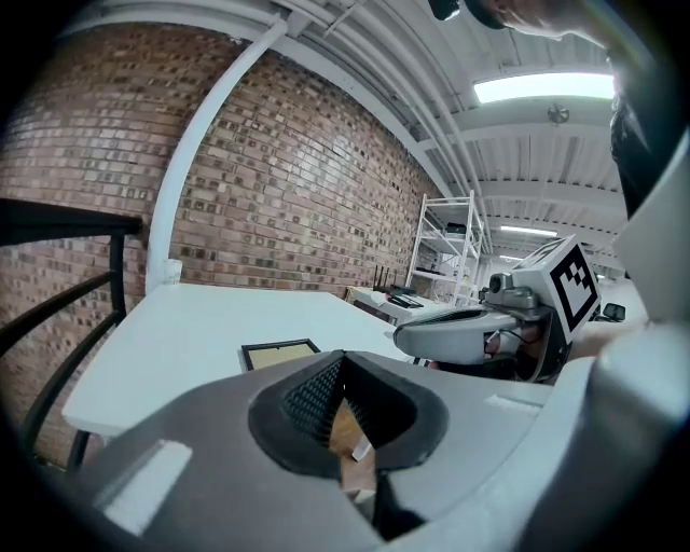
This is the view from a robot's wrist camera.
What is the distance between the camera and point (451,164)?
About 2008 mm from the camera.
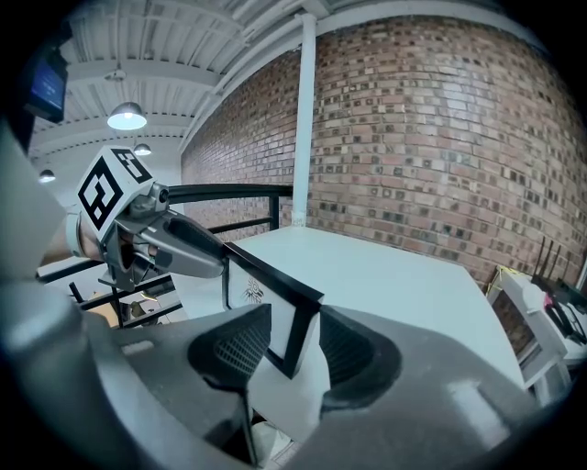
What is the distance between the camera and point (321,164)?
About 832 mm from the camera.
